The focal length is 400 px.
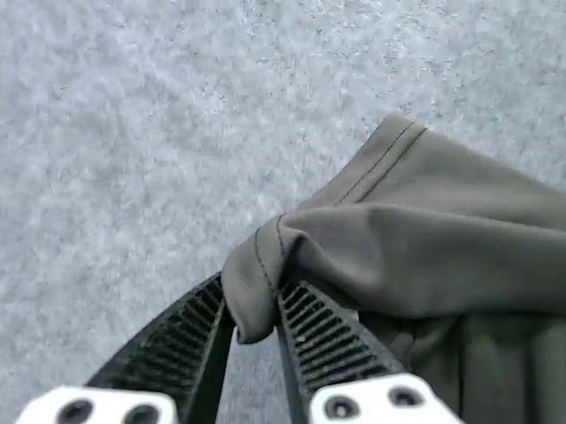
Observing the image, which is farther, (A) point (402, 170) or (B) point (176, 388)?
(A) point (402, 170)

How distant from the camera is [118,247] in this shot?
0.188m

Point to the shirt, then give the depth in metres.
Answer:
(424, 248), 0.144 metres

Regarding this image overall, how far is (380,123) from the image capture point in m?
0.204

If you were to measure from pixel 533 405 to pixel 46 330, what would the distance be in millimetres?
198

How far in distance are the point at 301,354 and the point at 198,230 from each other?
0.356ft

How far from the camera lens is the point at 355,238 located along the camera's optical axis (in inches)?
5.65

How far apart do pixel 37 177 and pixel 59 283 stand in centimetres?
5.6

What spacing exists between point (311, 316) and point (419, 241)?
0.200ft

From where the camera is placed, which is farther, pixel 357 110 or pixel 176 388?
pixel 357 110

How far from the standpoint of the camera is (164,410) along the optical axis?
70 mm

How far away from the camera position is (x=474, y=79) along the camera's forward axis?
0.210 metres

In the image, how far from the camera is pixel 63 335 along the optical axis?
0.580 feet

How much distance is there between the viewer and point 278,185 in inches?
7.69

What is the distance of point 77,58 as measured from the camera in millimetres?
222

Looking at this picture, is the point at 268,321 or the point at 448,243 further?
the point at 448,243

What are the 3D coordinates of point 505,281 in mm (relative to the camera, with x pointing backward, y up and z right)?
(-146, -27, 84)

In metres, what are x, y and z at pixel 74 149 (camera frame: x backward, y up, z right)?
(-0.205, 0.029, -0.100)
